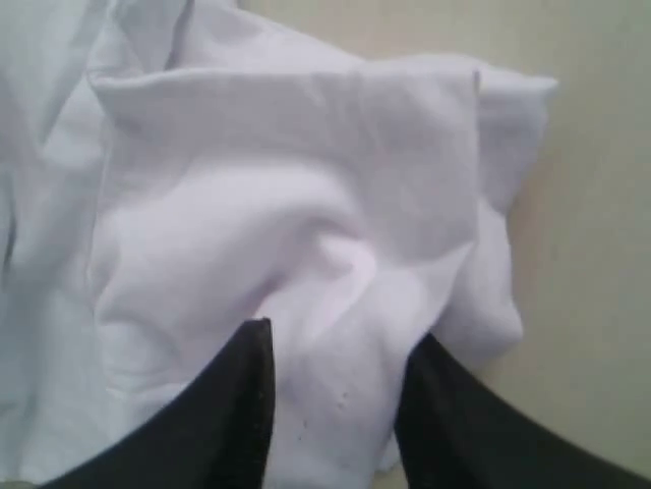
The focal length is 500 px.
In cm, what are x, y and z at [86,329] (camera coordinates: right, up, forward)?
(-9.4, -4.3, 20.0)

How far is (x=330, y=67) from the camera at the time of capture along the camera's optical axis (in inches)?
5.11

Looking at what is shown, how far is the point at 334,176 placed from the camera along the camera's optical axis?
0.14m

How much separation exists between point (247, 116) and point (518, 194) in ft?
0.25

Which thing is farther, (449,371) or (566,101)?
(566,101)

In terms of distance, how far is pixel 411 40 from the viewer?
0.427 ft

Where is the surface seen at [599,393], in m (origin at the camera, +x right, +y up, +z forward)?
(0.081, -0.050, 0.148)

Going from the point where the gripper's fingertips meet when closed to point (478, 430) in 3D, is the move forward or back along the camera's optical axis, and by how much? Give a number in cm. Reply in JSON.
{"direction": "back", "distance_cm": 4.8}

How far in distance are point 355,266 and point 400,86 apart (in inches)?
1.93

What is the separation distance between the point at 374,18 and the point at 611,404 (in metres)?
0.13

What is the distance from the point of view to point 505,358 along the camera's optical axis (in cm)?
15.2

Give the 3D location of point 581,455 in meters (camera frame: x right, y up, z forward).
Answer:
(0.033, -0.030, 0.064)

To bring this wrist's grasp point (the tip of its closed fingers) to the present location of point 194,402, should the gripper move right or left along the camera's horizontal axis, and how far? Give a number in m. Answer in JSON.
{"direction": "left", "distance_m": 0.022}

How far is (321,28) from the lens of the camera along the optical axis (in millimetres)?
136

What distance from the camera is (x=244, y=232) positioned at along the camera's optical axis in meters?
0.14

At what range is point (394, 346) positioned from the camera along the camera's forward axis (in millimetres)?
114

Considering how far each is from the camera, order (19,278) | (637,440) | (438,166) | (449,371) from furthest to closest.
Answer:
1. (19,278)
2. (637,440)
3. (438,166)
4. (449,371)

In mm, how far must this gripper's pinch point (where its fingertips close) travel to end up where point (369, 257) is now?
31

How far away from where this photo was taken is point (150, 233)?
0.15 metres

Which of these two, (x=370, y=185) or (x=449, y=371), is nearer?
(x=449, y=371)

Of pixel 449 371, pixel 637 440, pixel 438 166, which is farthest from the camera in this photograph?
pixel 637 440

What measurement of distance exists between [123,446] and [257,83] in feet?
0.31

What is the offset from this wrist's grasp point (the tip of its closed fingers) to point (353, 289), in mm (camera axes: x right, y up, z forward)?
(6, 14, 14)

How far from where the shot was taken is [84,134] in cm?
16.7

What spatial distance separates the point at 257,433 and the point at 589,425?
0.10 m

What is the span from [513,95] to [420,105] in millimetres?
23

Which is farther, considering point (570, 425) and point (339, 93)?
point (570, 425)
